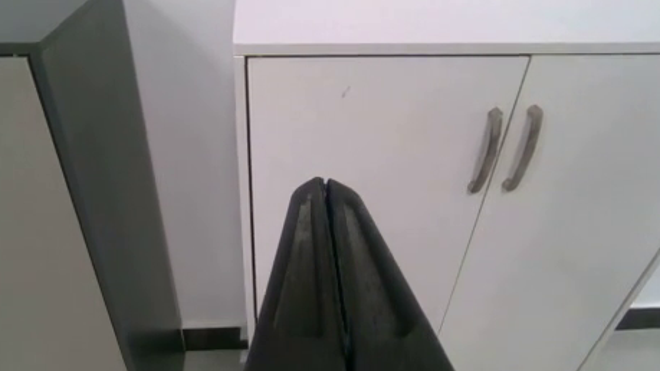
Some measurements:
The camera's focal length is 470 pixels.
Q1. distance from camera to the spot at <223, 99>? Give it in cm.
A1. 70.0 cm

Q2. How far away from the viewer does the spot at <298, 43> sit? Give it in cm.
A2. 39.0 cm

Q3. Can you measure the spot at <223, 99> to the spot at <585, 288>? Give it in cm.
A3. 55.0 cm

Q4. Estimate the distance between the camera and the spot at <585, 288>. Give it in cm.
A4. 62.3 cm

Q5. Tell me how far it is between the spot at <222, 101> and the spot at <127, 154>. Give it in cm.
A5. 17.0 cm

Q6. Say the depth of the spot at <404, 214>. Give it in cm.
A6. 51.2 cm

